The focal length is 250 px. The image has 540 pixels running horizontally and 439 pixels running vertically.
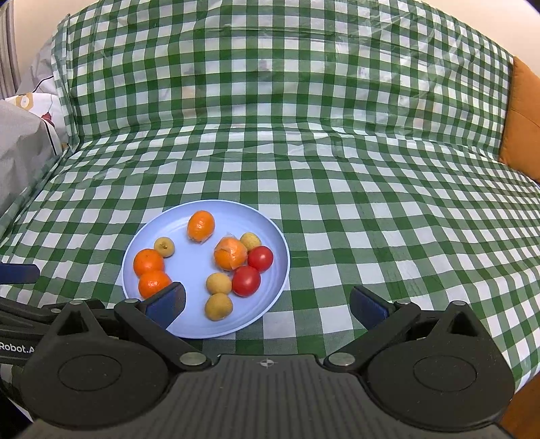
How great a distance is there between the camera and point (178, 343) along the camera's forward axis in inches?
2.45

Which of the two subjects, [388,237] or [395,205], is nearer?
[388,237]

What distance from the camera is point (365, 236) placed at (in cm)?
34.8

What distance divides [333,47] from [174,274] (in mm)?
593

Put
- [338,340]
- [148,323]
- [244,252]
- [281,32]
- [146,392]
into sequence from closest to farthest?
[146,392], [148,323], [338,340], [244,252], [281,32]

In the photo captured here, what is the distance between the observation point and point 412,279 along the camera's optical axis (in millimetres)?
291

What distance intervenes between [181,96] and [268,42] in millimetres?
250

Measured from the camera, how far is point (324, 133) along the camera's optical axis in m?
0.54

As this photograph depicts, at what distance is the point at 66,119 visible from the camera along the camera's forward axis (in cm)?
46.1

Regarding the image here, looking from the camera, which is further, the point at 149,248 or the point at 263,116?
the point at 263,116

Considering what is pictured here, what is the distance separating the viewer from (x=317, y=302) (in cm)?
27.0

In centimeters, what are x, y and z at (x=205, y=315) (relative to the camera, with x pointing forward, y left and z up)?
(25.2, 6.8, -9.6)

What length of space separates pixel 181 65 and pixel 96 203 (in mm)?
373

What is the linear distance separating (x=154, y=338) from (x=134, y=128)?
0.66 meters

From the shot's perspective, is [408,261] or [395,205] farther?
[395,205]

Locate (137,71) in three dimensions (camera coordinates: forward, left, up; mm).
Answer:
(473, 322, 383)

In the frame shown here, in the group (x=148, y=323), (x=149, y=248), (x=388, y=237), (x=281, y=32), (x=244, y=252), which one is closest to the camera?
(x=148, y=323)

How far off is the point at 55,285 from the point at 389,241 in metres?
0.49

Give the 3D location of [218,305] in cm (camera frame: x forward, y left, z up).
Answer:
(24.1, 5.0, -8.0)

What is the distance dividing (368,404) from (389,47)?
2.367 ft

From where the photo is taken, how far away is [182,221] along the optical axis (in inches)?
13.48

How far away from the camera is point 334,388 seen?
0.151ft

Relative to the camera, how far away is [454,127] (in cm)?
57.5
